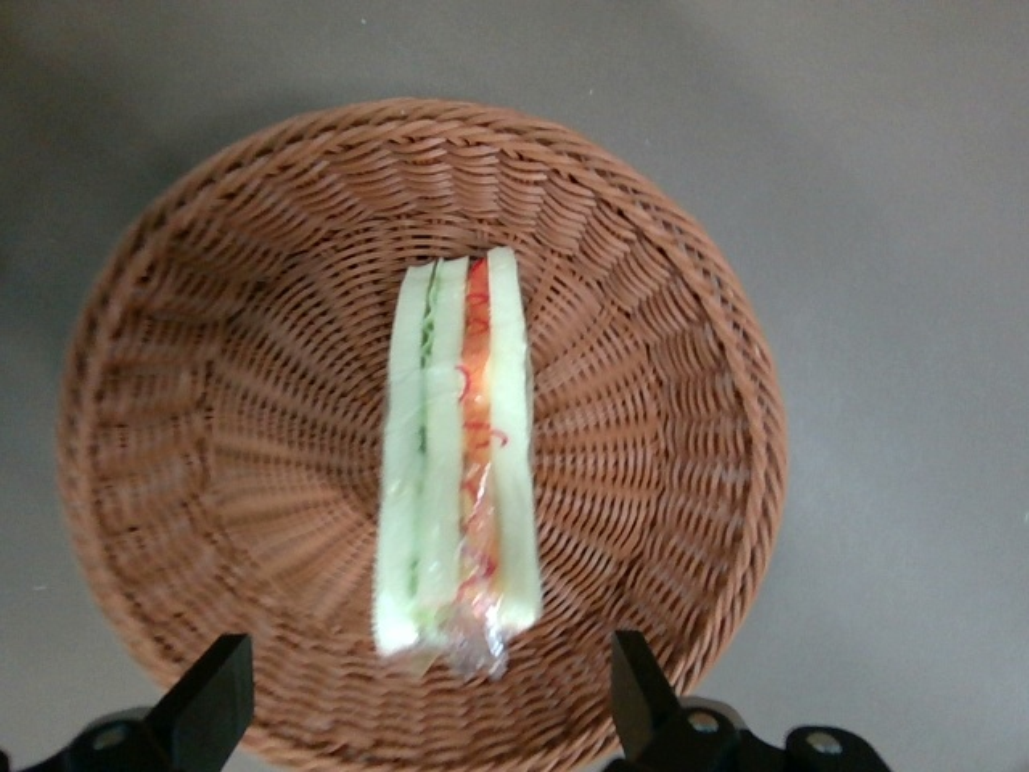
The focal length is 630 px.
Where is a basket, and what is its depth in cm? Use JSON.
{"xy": [227, 373], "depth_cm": 28.4}
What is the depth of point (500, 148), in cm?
23.2
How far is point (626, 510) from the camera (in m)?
0.298
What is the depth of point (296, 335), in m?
0.282
